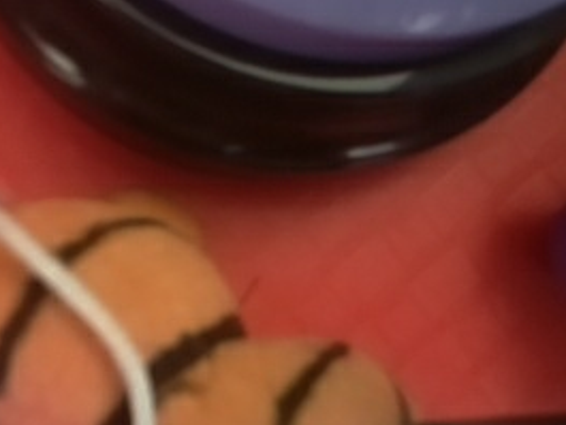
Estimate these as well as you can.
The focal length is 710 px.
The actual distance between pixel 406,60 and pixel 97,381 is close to 4.3 centimeters.
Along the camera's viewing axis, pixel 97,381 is 5.4 centimeters out.
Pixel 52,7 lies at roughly 7.1 centimeters from the camera.
